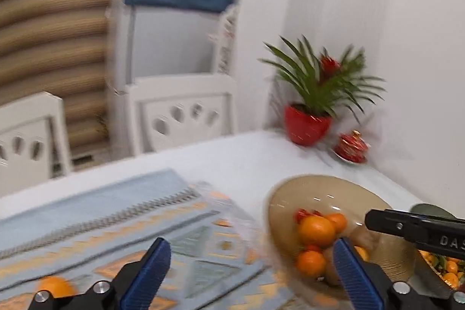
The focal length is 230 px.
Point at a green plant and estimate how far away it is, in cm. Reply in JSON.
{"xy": [326, 83], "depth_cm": 59.6}
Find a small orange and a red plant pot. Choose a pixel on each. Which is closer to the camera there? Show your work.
Small orange: pixel (310, 263), depth ≈ 29.8 cm
Red plant pot: pixel (305, 130), depth ≈ 68.4 cm
Comparison: 29.8 < 68.4
Closer to the camera: small orange
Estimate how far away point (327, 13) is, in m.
0.648
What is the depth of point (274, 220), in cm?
36.5
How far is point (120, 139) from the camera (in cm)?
101.7
